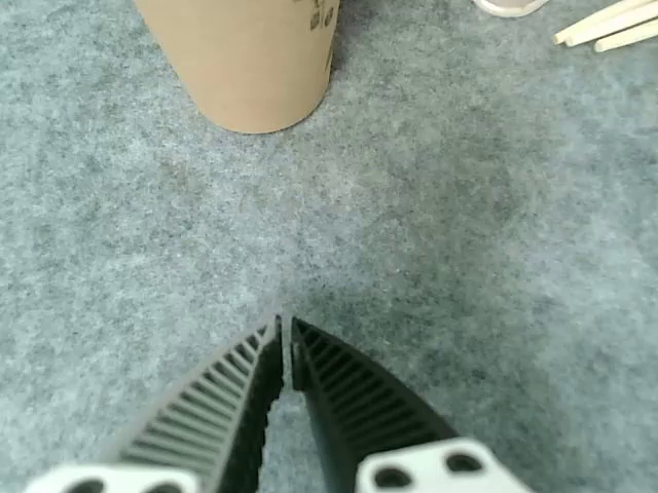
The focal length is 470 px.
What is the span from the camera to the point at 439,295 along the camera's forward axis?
0.169m

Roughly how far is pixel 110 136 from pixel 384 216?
0.108 metres

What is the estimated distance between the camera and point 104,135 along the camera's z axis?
17.9 cm

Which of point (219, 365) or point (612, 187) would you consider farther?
point (612, 187)

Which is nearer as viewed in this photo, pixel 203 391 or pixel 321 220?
pixel 203 391

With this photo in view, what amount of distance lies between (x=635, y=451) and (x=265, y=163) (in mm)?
165

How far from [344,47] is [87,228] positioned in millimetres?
120

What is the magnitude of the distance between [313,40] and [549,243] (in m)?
0.110

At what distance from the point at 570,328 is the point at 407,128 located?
93 millimetres

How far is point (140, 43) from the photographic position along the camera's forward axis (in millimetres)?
186

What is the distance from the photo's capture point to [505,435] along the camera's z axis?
0.526ft

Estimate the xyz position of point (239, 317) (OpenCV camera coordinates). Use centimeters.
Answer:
(-2.9, 2.7, 16.8)

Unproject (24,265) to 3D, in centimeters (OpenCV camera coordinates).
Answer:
(-10.7, 0.8, 17.0)

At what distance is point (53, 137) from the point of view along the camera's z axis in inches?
7.03

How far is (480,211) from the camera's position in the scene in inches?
6.86

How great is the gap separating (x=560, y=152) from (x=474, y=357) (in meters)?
0.084

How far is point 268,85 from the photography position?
14.9 centimetres

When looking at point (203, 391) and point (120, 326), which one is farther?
point (120, 326)

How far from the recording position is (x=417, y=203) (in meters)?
0.175

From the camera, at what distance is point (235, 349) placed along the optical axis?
111 millimetres

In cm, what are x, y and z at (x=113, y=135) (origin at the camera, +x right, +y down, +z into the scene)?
(-7.8, -4.1, 17.9)
